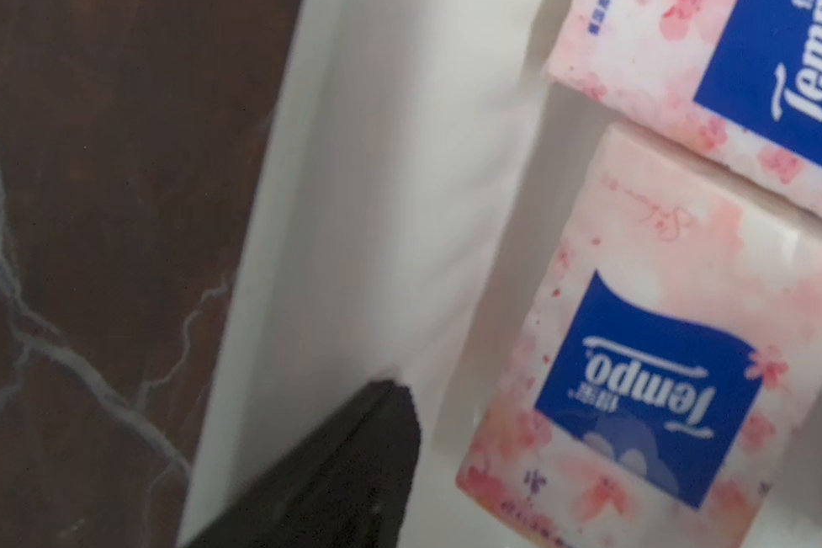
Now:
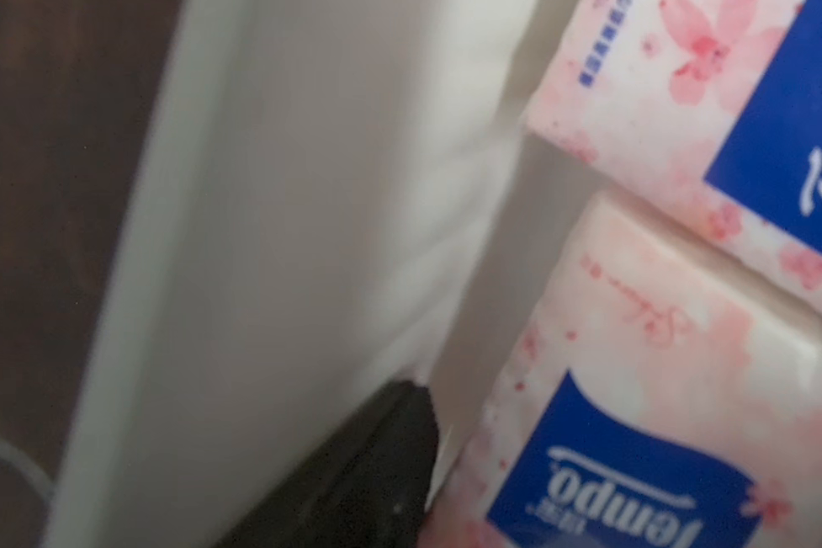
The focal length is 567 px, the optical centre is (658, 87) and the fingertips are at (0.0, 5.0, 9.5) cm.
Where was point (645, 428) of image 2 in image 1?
[661, 311]
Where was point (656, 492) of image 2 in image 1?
[674, 365]
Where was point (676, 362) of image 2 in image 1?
[683, 252]
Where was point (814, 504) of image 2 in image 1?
[806, 363]
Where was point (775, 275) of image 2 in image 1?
[757, 175]
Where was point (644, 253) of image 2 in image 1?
[651, 166]
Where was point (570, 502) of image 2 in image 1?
[604, 382]
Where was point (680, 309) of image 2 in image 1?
[683, 208]
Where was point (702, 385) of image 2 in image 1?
[706, 269]
